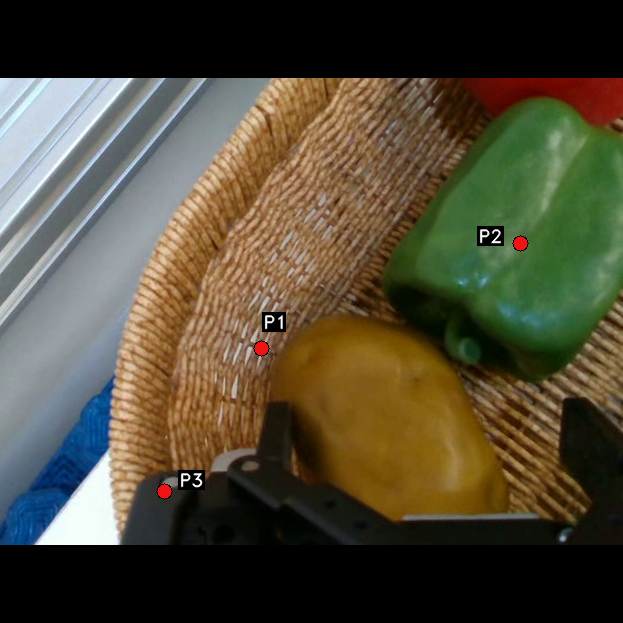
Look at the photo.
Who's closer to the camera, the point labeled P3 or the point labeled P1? point labeled P3
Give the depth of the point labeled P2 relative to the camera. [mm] 180
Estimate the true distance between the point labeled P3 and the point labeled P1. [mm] 114
